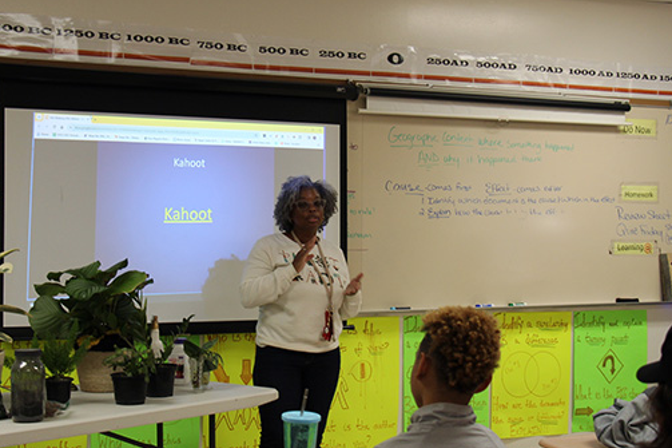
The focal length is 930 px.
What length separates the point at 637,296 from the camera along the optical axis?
5.98m

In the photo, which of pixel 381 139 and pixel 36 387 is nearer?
pixel 36 387

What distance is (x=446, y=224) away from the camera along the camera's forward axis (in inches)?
214

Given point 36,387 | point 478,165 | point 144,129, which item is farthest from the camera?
point 478,165

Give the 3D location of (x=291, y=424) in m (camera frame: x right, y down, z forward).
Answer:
(-0.12, 0.55, 2.55)

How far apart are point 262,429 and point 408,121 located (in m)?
2.01

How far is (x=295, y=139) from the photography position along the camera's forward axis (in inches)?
197

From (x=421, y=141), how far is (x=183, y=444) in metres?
2.13

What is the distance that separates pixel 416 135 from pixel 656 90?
176 centimetres

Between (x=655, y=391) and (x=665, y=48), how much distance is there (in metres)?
5.00

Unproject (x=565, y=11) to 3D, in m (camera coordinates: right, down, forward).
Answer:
(1.41, -1.30, 5.78)

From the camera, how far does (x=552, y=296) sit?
571cm

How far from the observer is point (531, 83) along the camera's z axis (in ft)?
18.6

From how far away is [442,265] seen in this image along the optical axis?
5.41 metres

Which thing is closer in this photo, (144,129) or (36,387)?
(36,387)

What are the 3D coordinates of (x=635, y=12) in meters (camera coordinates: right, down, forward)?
(1.89, -1.34, 5.99)

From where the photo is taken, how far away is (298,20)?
16.5 ft

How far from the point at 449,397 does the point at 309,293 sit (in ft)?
6.97

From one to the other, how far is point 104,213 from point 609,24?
336 centimetres

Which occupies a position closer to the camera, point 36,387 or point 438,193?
point 36,387

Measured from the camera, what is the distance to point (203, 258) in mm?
4799

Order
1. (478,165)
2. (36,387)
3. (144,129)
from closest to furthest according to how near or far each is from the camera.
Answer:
(36,387), (144,129), (478,165)

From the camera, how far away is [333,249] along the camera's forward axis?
448cm
